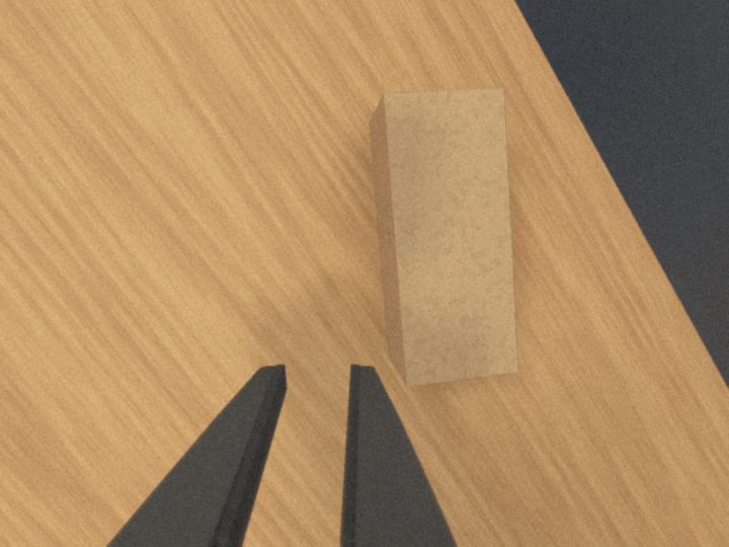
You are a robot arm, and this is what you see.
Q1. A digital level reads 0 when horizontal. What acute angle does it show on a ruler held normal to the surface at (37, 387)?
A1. ~90 degrees

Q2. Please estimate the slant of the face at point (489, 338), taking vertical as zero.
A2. ~90 degrees

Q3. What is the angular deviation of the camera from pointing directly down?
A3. ~9 degrees

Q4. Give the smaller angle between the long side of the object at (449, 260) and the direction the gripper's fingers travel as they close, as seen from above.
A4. ~85 degrees

